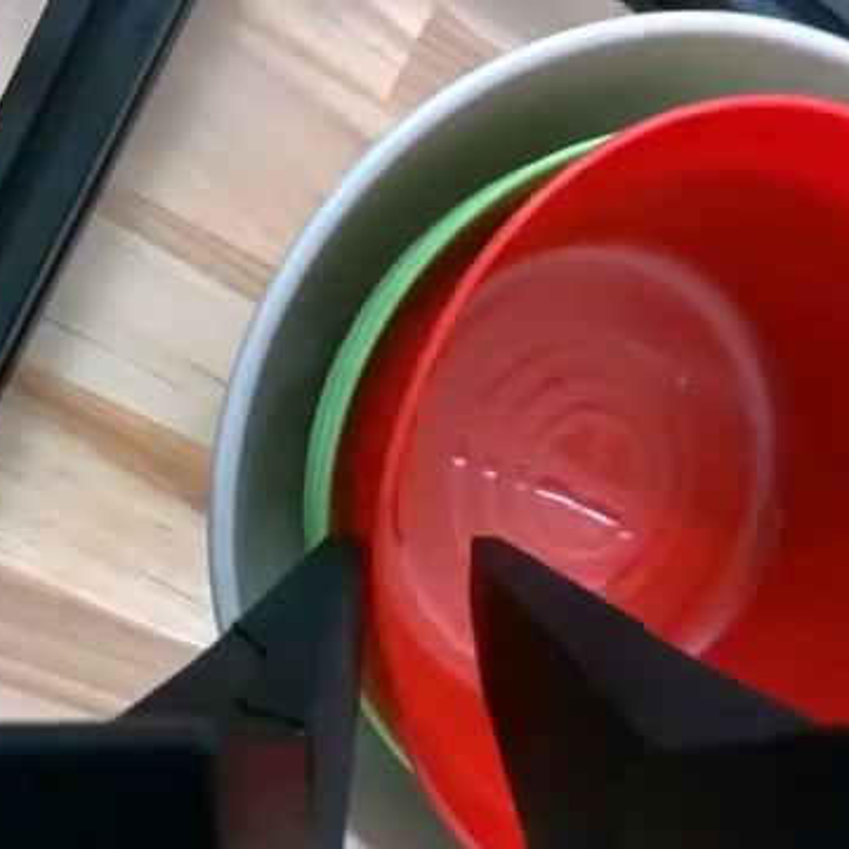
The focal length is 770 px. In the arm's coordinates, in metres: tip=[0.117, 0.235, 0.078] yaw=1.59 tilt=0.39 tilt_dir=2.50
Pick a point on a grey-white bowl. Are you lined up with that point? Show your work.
Grey-white bowl: pixel (260, 404)
Where the gripper would land: (310, 498)
Gap right in the picture ≈ -0.022 m
Gap up in the picture ≈ 0.022 m
Picture right, in the arm's axes = (cos(yaw), sin(yaw)) = (cos(1.59), sin(1.59)) = (-0.019, 1.000)
Picture up, in the arm's axes = (-sin(yaw), cos(yaw)) = (-1.000, -0.019)
Move = gap right × picture right + gap up × picture up = -0.022 × (-0.019, 1.000) + 0.022 × (-1.000, -0.019) = (-0.022, -0.022) m
Target = tip + move = (0.117, 0.235) + (-0.022, -0.022) = (0.095, 0.213) m
Distance to move = √((-0.022)² + (-0.022)²) = 0.031 m
Lined up (within 0.02 m)? 0.031 ≥ 0.02, so no
